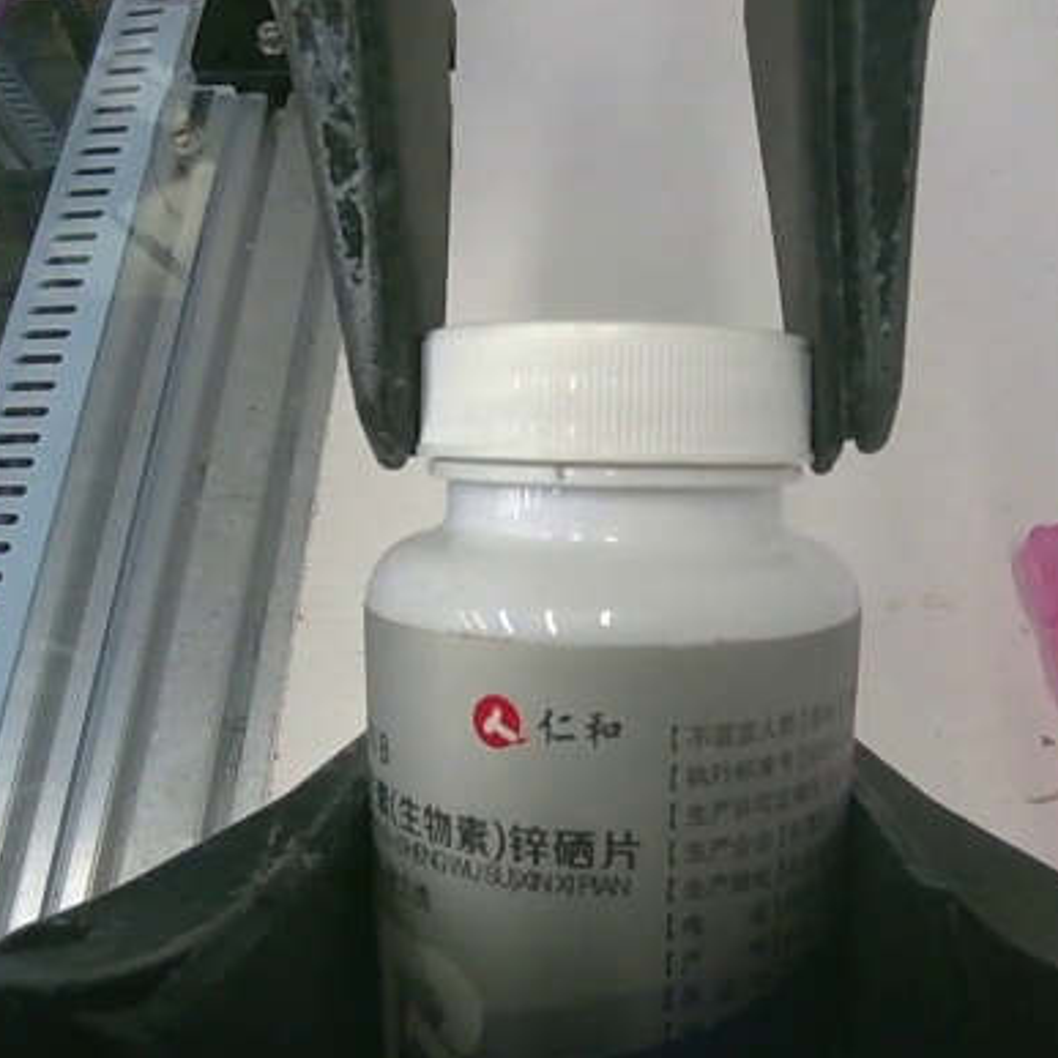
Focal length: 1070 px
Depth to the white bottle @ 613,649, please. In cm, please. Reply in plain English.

The white bottle @ 613,649 lies at roughly 8.8 centimeters from the camera.

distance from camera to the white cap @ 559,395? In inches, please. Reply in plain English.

The distance from the camera to the white cap @ 559,395 is 3.5 inches.

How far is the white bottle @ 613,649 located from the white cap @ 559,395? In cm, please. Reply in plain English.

The straight-line distance between the white bottle @ 613,649 and the white cap @ 559,395 is 2.2 centimeters.

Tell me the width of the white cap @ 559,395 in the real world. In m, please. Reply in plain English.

The breadth of the white cap @ 559,395 is about 0.012 meters.

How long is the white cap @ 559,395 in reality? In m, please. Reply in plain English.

The estimate for the length of the white cap @ 559,395 is 0.036 meters.

